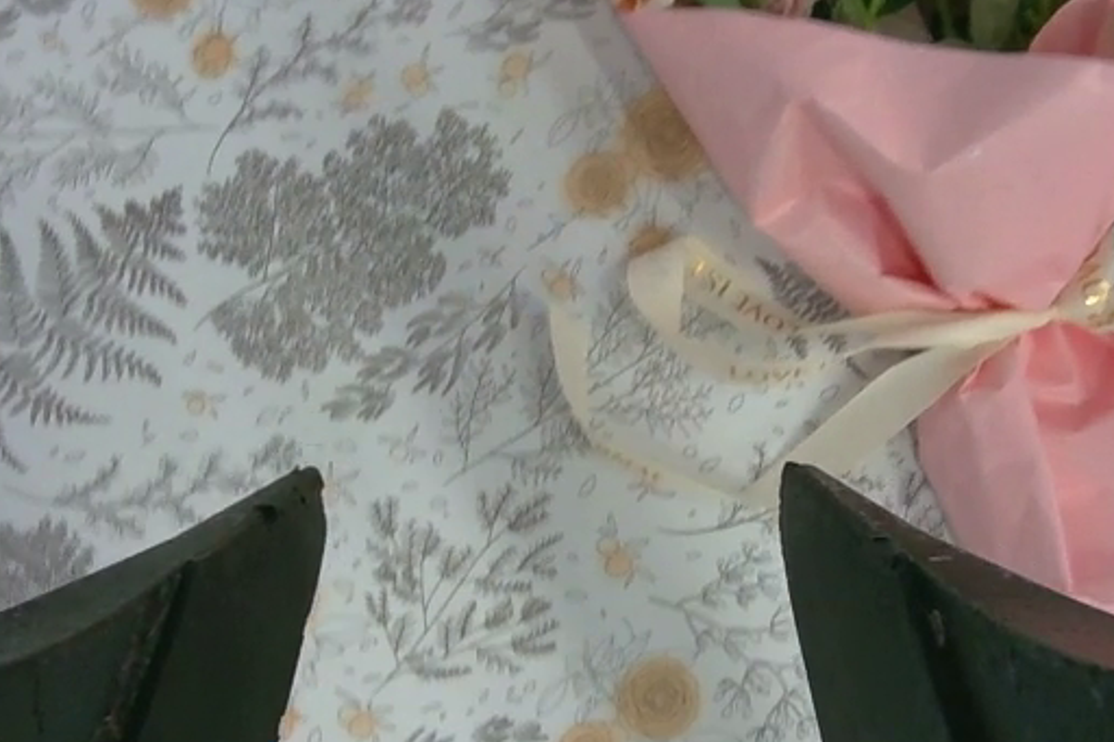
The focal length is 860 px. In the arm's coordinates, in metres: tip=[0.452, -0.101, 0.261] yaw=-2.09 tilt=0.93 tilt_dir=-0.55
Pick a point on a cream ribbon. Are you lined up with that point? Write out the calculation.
Cream ribbon: pixel (949, 342)
Spot straight below the gripper: (530, 455)
Gap right in the picture ≈ 0.175 m
Gap up in the picture ≈ 0.047 m
Picture right, in the arm's axes = (cos(yaw), sin(yaw)) = (cos(-2.09), sin(-2.09)) = (-0.496, -0.868)
Picture up, in the arm's axes = (-sin(yaw), cos(yaw)) = (0.868, -0.496)
Move = gap right × picture right + gap up × picture up = 0.175 × (-0.496, -0.868) + 0.047 × (0.868, -0.496) = (-0.046, -0.175) m
Target = tip + move = (0.452, -0.101) + (-0.046, -0.175) = (0.406, -0.276) m
Length of the move = √((-0.046)² + (-0.175)²) = 0.181 m
Lined up (within 0.02 m)? 0.181 ≥ 0.02, so no
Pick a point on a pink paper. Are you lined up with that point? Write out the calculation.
Pink paper: pixel (925, 177)
Spot straight below the gripper: (530, 455)
Gap right in the picture ≈ 0.138 m
Gap up in the picture ≈ 0.099 m
Picture right, in the arm's axes = (cos(yaw), sin(yaw)) = (cos(-2.09), sin(-2.09)) = (-0.496, -0.868)
Picture up, in the arm's axes = (-sin(yaw), cos(yaw)) = (0.868, -0.496)
Move = gap right × picture right + gap up × picture up = 0.138 × (-0.496, -0.868) + 0.099 × (0.868, -0.496) = (0.017, -0.169) m
Target = tip + move = (0.452, -0.101) + (0.017, -0.169) = (0.469, -0.270) m
Length of the move = √(0.017² + (-0.169)²) = 0.170 m
Lined up (within 0.02 m)? 0.170 ≥ 0.02, so no
